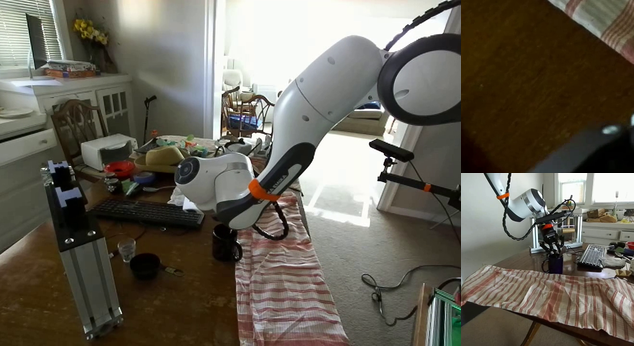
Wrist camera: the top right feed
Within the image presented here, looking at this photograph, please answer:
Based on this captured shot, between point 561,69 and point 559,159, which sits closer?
point 559,159

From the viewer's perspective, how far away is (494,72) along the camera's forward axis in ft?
1.079

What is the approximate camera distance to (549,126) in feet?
0.986

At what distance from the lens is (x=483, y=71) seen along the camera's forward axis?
0.333 metres

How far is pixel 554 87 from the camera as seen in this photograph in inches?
12.00

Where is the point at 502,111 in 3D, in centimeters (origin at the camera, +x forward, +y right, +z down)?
(31.8, -3.2, 1.9)

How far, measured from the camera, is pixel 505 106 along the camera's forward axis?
1.045 feet

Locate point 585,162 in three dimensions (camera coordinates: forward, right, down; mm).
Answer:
(105, 10, 20)

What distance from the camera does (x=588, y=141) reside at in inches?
4.53

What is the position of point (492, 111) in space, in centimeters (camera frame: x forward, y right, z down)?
(32.2, -4.0, 1.9)

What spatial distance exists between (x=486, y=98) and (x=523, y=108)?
3.2 centimetres

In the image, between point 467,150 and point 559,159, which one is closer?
point 559,159

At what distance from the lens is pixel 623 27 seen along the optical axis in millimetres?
287

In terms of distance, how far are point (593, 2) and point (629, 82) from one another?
0.066m

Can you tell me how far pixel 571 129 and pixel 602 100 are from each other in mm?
31

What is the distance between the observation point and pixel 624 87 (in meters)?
0.283

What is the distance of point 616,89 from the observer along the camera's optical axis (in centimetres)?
28.5

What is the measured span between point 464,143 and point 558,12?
0.399ft

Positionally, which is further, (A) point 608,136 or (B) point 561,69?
(B) point 561,69

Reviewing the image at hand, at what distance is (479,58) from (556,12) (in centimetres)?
7.1

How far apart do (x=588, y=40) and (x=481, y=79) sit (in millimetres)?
90
